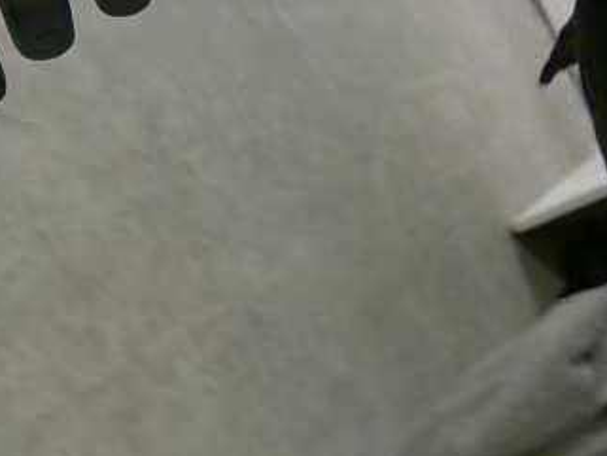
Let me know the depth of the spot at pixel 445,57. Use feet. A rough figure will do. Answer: 6 ft
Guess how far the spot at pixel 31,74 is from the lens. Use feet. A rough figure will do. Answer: 3 ft
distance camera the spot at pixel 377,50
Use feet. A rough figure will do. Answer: 5 ft
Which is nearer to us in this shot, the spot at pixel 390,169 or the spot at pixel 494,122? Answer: the spot at pixel 390,169
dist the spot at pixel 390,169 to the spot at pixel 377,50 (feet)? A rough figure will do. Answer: 1 ft
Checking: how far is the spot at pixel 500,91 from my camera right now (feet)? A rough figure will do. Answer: 7 ft
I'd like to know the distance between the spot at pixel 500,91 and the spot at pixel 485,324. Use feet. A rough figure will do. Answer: 3 ft
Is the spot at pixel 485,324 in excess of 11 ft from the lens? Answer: no
